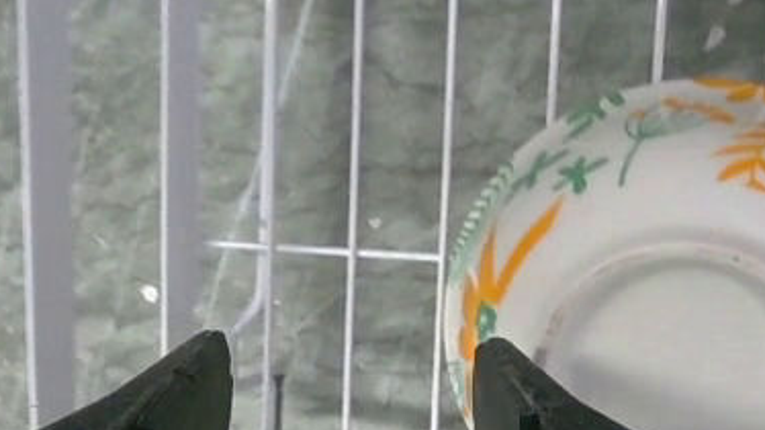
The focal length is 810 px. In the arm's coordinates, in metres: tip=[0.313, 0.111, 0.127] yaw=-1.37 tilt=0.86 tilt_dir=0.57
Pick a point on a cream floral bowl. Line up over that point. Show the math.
Cream floral bowl: pixel (723, 265)
Where the gripper would land: (436, 310)
Gap right in the picture ≈ 0.061 m
Gap up in the picture ≈ 0.015 m
Picture right, in the arm's axes = (cos(yaw), sin(yaw)) = (cos(-1.37), sin(-1.37)) = (0.199, -0.980)
Picture up, in the arm's axes = (-sin(yaw), cos(yaw)) = (0.980, 0.199)
Move = gap right × picture right + gap up × picture up = 0.061 × (0.199, -0.980) + 0.015 × (0.980, 0.199) = (0.027, -0.057) m
Target = tip + move = (0.313, 0.111) + (0.027, -0.057) = (0.340, 0.054) m
Length of the move = √(0.027² + (-0.057)²) = 0.063 m
Lined up before moving (within 0.02 m)? 0.063 ≥ 0.02, so no
